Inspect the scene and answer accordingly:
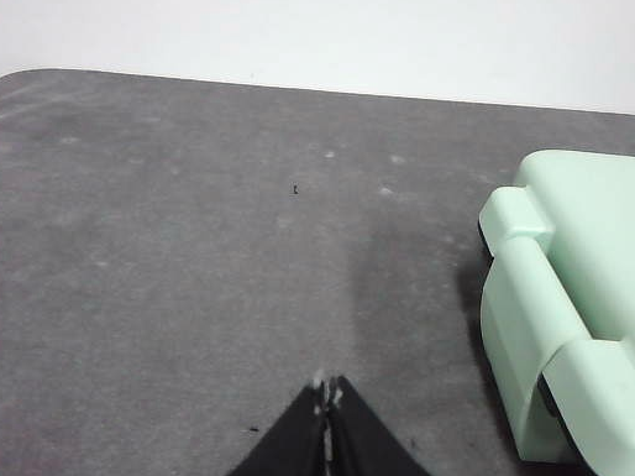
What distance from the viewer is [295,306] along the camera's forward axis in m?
0.326

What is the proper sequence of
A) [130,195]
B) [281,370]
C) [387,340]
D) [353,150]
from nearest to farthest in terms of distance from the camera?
[281,370]
[387,340]
[130,195]
[353,150]

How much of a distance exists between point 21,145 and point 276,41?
0.305m

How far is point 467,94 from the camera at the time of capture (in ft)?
2.271

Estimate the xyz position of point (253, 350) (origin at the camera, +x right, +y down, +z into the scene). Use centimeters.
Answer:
(-3.3, 5.9, 29.3)

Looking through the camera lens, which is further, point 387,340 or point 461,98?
point 461,98

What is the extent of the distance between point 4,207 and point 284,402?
263 mm

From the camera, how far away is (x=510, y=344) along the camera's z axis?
0.244 meters

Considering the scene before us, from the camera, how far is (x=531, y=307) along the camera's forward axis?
23.0 cm

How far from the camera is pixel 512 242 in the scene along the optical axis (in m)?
0.266

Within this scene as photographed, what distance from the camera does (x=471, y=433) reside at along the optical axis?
255 millimetres

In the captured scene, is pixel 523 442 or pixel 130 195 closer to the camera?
pixel 523 442

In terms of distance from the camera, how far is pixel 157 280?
13.35 inches

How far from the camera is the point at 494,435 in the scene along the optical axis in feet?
0.835

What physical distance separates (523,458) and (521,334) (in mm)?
57

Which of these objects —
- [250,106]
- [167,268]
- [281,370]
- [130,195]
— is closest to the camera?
[281,370]

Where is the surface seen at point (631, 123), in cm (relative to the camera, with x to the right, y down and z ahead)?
(37.3, -13.6, 66.8)

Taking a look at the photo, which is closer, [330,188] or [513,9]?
[330,188]

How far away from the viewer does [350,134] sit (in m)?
0.572

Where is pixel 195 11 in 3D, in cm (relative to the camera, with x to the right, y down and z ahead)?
(-13.6, -25.2, 64.4)

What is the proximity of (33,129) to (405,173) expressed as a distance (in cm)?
33.8

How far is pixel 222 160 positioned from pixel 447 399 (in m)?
0.304

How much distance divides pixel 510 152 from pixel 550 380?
1.305 ft
